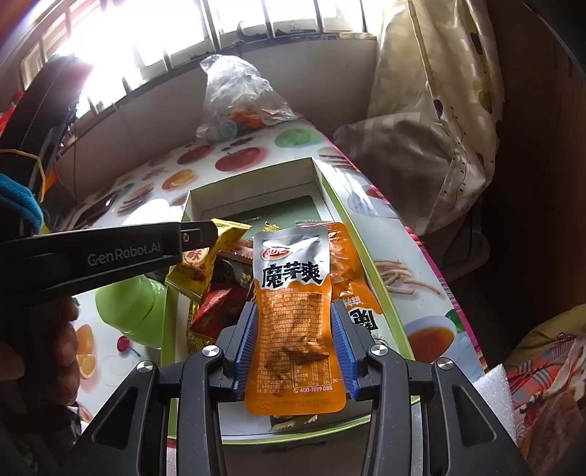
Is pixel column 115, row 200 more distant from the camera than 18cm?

yes

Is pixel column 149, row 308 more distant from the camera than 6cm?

yes

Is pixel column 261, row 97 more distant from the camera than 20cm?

yes

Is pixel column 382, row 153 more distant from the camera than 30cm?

yes

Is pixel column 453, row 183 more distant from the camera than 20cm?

yes

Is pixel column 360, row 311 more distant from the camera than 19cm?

no

